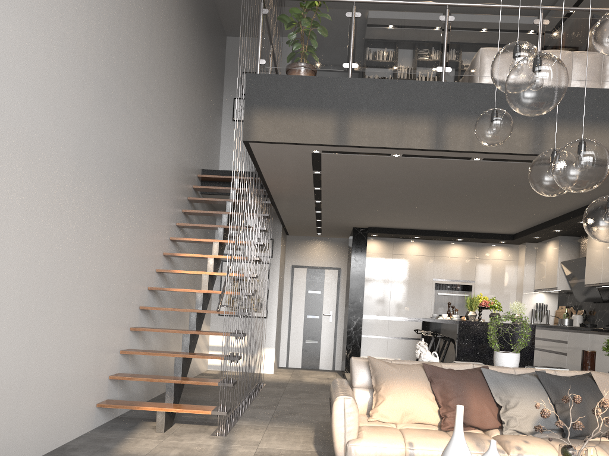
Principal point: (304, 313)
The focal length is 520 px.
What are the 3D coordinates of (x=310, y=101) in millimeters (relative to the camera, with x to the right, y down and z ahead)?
(50, -1869, 4608)

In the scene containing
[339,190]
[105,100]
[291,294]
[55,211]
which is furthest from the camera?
[291,294]

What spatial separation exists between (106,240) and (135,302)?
985mm

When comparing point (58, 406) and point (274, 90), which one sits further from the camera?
point (274, 90)

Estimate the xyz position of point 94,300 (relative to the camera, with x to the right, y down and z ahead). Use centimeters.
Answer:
(-182, -11, 452)

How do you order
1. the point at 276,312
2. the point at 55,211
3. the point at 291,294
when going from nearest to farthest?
the point at 55,211
the point at 276,312
the point at 291,294

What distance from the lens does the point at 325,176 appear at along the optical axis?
571 centimetres

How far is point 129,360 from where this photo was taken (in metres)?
5.44

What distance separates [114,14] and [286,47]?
1531 mm

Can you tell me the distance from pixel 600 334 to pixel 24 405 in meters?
6.25

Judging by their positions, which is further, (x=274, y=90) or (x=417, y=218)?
(x=417, y=218)

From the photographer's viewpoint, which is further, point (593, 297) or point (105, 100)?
point (593, 297)

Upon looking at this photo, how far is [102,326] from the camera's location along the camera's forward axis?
15.5 ft

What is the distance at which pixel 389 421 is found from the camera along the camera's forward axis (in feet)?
12.4

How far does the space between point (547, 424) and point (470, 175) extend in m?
2.73

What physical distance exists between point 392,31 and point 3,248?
12.1 feet

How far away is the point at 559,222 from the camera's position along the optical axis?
23.2ft

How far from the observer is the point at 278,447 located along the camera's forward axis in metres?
4.37

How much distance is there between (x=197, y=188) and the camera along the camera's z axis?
7.58m

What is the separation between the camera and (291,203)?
7293 mm

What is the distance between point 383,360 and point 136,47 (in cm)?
389

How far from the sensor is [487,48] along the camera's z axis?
463 centimetres

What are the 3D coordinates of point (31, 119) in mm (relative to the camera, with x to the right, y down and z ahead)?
(-1790, -1270, 3410)
